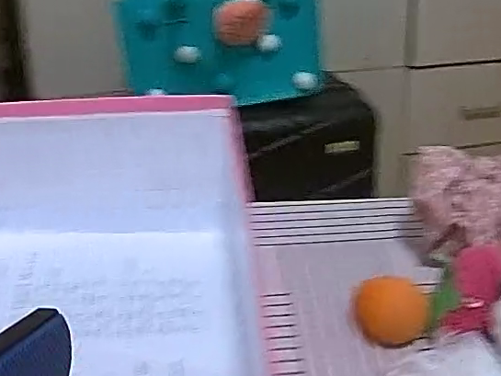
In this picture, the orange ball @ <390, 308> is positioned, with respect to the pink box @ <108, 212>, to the right.
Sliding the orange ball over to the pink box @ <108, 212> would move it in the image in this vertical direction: up.
